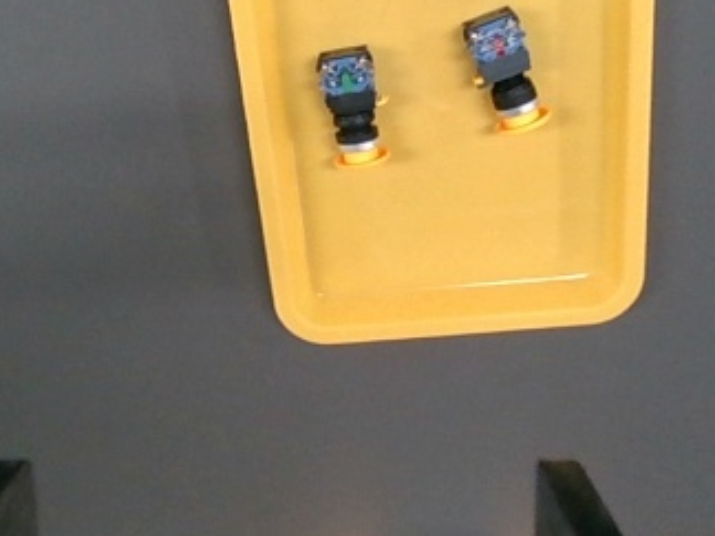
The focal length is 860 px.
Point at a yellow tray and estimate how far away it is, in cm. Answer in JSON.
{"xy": [484, 230], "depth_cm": 62.3}
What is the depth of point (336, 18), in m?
0.568
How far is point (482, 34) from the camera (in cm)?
54.1
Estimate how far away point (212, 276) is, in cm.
64.9
